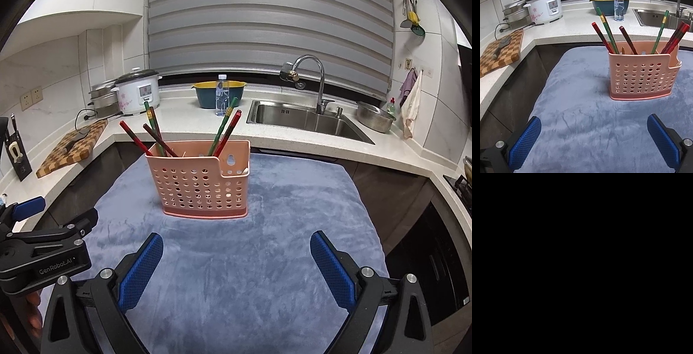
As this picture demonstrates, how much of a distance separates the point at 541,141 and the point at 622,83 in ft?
0.802

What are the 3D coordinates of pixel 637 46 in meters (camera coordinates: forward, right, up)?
(0.292, 0.125, 0.098)

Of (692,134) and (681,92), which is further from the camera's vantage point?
(681,92)

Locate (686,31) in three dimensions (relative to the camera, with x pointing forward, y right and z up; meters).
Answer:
(0.183, 0.197, 0.107)

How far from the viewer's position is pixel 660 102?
0.312m

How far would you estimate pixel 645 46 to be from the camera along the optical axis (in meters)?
0.288

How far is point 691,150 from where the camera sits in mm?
53

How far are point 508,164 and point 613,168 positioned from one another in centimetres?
22.6

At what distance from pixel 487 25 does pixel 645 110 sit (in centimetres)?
124.1

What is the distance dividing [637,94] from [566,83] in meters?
0.223

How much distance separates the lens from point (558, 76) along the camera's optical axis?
0.456m

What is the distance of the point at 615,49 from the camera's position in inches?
11.34

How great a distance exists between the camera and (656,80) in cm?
28.6

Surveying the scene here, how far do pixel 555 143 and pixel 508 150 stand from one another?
233 millimetres

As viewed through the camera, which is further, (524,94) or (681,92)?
(524,94)

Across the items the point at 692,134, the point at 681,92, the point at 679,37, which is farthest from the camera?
the point at 681,92

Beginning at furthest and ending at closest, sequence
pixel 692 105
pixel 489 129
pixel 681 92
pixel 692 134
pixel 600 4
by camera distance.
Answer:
pixel 600 4, pixel 489 129, pixel 681 92, pixel 692 105, pixel 692 134

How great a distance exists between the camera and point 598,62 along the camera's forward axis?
0.481 metres

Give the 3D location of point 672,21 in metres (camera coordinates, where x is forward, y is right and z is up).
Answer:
(0.788, 0.697, 0.515)

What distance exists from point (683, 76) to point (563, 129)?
16.27 inches

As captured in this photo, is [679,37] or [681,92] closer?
[679,37]

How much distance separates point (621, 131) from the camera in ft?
0.919

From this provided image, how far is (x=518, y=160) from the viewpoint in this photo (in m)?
0.069
